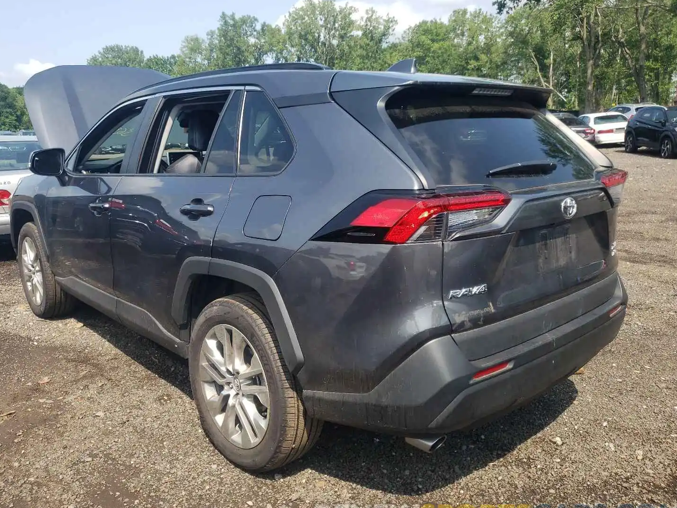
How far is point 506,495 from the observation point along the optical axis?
2654 mm

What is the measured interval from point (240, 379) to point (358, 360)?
79cm

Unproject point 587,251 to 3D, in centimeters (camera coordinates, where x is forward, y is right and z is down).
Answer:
(275, 117, -1)

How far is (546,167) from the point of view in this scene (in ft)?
8.62

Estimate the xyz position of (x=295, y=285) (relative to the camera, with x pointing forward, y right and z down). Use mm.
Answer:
(2383, -176, 129)

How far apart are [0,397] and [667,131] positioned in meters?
19.4

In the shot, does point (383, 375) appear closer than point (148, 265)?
Yes

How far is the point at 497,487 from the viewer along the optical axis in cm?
271

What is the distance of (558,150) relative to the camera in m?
2.85

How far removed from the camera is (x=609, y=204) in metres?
2.83

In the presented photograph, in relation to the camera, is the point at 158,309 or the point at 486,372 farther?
the point at 158,309

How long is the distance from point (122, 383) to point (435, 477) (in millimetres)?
2228

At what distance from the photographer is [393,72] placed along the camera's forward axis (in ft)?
9.22

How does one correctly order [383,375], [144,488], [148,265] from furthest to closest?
[148,265]
[144,488]
[383,375]

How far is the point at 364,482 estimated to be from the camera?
2.77 m

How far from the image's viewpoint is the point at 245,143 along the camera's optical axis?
290 cm

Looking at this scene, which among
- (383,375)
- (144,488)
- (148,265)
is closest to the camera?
(383,375)

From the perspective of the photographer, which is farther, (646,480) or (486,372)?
(646,480)

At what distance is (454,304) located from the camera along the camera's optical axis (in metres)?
2.17

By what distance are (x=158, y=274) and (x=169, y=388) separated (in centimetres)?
98

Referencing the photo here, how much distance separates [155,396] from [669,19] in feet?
165

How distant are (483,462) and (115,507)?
5.83 ft

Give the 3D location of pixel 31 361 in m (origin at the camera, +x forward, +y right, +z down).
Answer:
(4.31, -2.32, 0.81)
